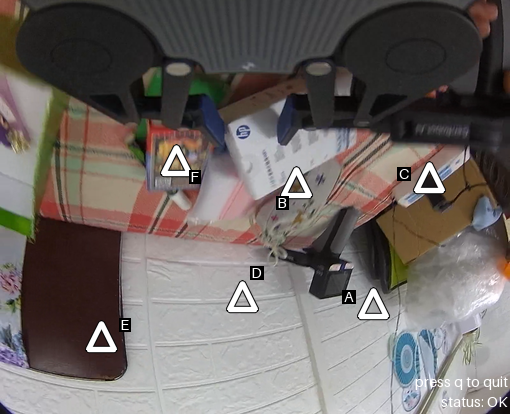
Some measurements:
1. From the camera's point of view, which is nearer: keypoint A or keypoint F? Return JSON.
{"answer": "keypoint F"}
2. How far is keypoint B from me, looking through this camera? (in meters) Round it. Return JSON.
{"answer_m": 0.24}
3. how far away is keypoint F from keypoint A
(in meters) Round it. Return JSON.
{"answer_m": 0.70}
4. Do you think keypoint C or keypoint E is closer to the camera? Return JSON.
{"answer": "keypoint E"}
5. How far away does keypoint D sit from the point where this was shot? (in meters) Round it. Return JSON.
{"answer_m": 0.43}
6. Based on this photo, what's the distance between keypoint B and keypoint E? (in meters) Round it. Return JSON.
{"answer_m": 0.34}
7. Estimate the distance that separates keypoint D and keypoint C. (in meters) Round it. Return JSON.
{"answer_m": 0.40}
